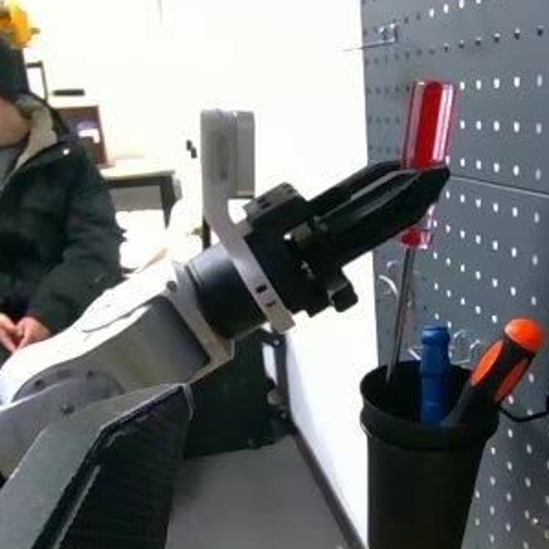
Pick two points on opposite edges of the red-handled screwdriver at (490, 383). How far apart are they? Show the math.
Actual size ≈ 7.0 cm
Opposite edges: (464, 423), (532, 321)
Size in the image = sqrt((532 - 464)^2 + (423 - 321)^2) = 123 px
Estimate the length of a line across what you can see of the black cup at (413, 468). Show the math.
Actual size ≈ 6.9 cm
Opposite edges: (368, 471), (480, 466)
Size in the image = sqrt((480 - 368)^2 + (471 - 466)^2) = 112 px
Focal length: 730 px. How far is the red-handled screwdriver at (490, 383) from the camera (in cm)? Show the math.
Depth = focal length * actual size / size in the image = 730 * 7.0 / 123 = 41.5 cm
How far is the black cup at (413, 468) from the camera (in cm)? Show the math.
Depth = focal length * actual size / size in the image = 730 * 6.9 / 112 = 45.0 cm
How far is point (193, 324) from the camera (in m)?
0.352
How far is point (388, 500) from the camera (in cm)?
44.8
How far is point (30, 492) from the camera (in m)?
0.069
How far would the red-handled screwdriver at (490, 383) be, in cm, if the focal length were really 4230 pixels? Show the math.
Depth = focal length * actual size / size in the image = 4230 * 7.0 / 123 = 240.7 cm
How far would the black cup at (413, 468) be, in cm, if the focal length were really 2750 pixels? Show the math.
Depth = focal length * actual size / size in the image = 2750 * 6.9 / 112 = 169.4 cm
